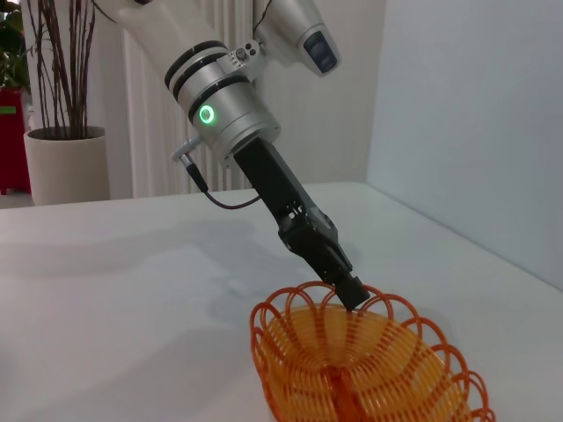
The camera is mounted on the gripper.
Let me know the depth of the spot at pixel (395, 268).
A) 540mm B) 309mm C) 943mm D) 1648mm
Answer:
A)
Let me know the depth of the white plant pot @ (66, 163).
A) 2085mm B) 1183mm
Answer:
A)
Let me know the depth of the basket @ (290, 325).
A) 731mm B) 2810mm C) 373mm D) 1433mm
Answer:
C)
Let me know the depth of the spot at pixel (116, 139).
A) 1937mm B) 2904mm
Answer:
A)
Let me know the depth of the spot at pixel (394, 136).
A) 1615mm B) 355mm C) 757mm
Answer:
C)
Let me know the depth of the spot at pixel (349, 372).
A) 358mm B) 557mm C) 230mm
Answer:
A)
